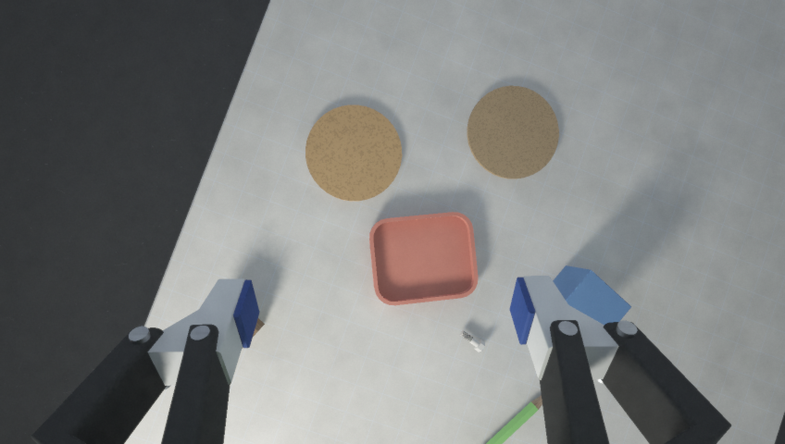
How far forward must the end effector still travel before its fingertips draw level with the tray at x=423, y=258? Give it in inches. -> approximately 8.7 in
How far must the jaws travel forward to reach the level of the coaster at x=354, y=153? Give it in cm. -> approximately 27.9 cm
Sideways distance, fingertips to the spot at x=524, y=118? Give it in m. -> right: 0.135 m
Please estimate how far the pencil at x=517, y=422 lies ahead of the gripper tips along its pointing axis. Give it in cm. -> approximately 12.6 cm
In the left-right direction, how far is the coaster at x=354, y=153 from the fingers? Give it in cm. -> left: 2.8 cm
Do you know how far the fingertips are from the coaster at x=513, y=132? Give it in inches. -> approximately 13.3 in
